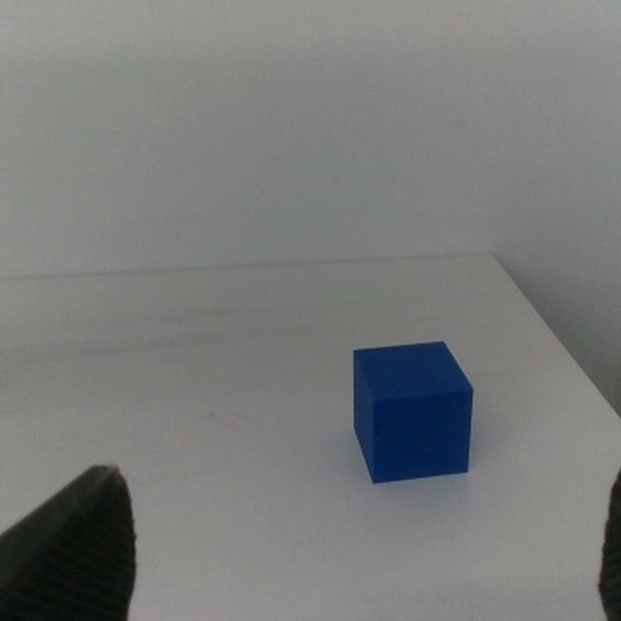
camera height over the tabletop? Approximately 257 mm
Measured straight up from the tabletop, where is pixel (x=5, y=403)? Approximately 0 mm
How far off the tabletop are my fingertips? Approximately 176 mm
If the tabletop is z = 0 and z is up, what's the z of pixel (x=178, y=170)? Approximately 86 mm
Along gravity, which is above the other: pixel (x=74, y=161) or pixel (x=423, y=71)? Pixel (x=423, y=71)
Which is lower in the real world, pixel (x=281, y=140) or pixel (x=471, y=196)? Pixel (x=471, y=196)
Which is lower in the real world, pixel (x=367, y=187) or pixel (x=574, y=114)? Pixel (x=367, y=187)
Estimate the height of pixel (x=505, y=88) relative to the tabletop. Approximately 142 mm
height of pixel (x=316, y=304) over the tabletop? Approximately 0 mm
